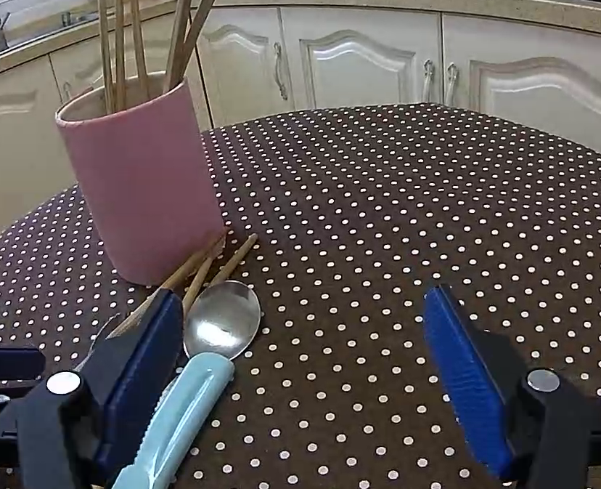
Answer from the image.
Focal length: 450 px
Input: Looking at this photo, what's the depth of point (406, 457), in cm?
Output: Its depth is about 17.1 centimetres.
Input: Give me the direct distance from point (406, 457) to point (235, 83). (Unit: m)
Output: Around 1.103 metres, point to point.
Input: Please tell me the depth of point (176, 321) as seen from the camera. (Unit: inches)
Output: Close to 4.4 inches.
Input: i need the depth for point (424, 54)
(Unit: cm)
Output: Approximately 67.5 centimetres.
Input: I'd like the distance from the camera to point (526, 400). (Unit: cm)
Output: About 7.4 centimetres from the camera.
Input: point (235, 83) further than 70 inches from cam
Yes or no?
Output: no
